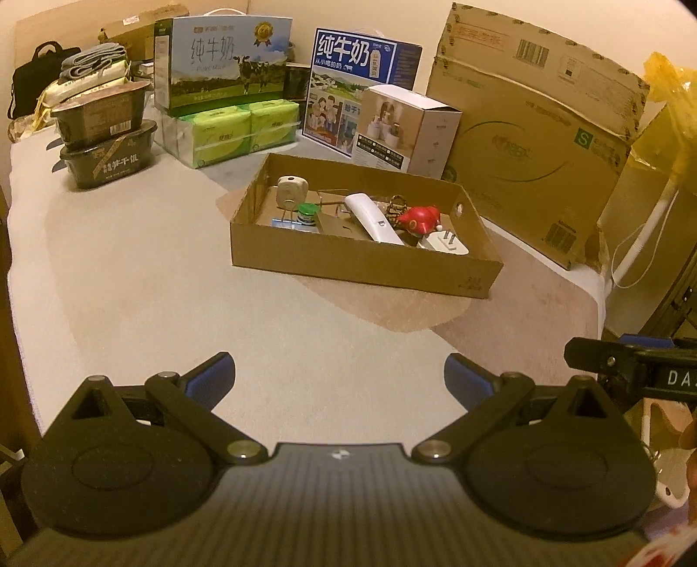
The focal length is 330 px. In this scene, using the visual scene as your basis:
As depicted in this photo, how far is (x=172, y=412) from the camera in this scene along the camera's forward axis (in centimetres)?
7.0

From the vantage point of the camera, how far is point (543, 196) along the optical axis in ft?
1.595

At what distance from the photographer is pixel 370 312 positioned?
365mm

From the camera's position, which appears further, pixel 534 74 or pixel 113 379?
pixel 534 74

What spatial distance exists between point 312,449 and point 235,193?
1.653ft

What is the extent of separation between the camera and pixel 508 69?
422 mm

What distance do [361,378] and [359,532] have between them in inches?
10.61

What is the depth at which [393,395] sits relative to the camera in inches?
11.55

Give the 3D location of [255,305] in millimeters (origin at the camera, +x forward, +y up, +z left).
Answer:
(345, -31, 92)

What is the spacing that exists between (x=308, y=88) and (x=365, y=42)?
0.193 m

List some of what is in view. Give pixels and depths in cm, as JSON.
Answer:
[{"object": "white product box", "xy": [404, 129], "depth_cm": 47.7}, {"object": "red toy", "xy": [418, 218], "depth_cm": 44.3}, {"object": "green-capped bottle", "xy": [305, 212], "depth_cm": 43.2}, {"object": "large carton", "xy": [535, 144], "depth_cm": 45.2}, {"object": "shallow cardboard box", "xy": [361, 264], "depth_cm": 37.3}, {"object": "beige gadget", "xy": [290, 188], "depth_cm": 45.9}]

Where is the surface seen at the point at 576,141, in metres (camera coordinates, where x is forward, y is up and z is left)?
(0.398, 0.223, -0.393)

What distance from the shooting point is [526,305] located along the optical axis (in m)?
0.421

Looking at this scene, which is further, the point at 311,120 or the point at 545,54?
the point at 311,120

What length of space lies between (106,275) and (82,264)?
55 mm

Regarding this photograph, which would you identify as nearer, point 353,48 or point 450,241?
point 450,241

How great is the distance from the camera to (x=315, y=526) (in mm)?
40

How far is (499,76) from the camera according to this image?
0.436 metres
